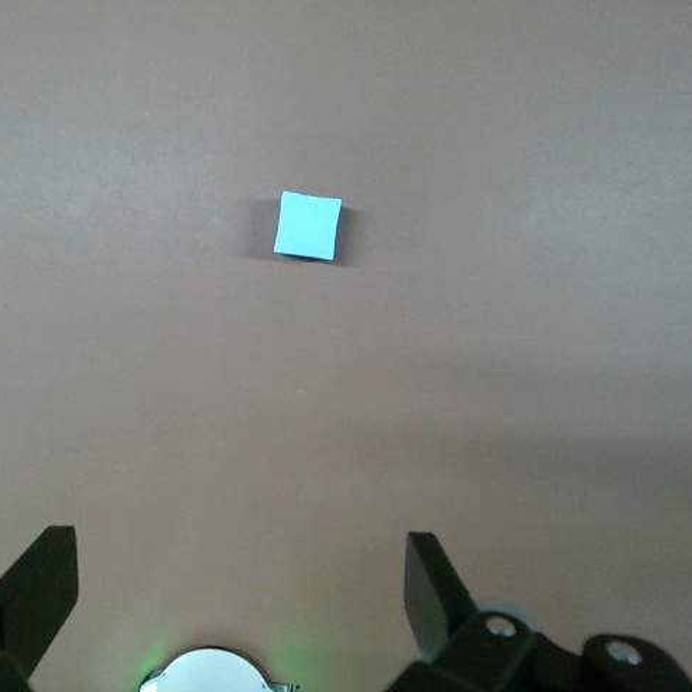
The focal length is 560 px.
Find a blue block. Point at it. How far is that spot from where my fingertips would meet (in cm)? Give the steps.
Where the fingertips would meet: at (241, 563), depth ≈ 16.4 cm
Blue block: at (309, 216), depth ≈ 54.7 cm
Ahead = object depth − fingertip depth = 54.7 − 16.4 = 38.3 cm
Right of the fingertips ≈ 4.2 cm
Down from the fingertips ≈ -19.5 cm
Straight-line distance = √(ahead² + right² + down²) = √(38.3² + 4.2² + (-19.5)²) = 43.2 cm
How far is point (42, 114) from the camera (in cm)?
60.4
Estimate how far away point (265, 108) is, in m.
0.590
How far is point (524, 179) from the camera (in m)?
0.586
